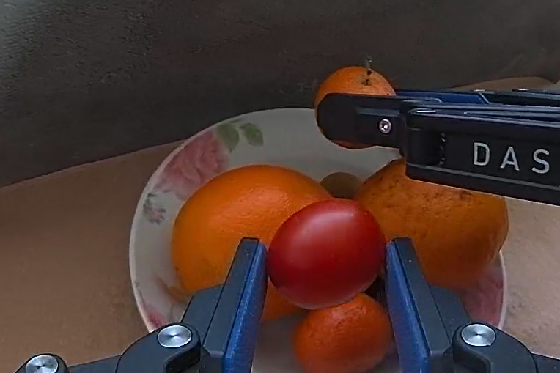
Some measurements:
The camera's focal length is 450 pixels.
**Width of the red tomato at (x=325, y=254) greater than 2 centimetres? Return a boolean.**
true

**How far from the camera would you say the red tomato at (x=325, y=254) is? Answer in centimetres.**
10.6

